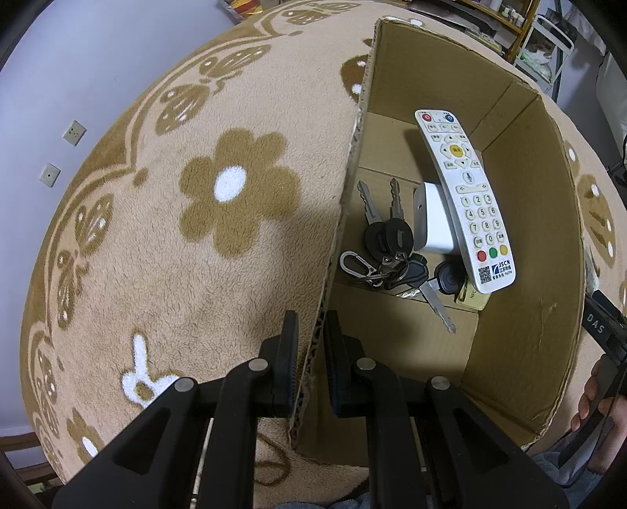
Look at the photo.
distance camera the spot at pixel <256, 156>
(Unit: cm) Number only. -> 19.8
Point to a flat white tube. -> can't see any flat white tube
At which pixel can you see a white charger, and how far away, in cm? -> <433, 219>, 15.4 cm
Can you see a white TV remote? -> yes
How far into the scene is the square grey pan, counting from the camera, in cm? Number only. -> no square grey pan visible
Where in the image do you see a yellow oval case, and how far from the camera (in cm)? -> not in frame
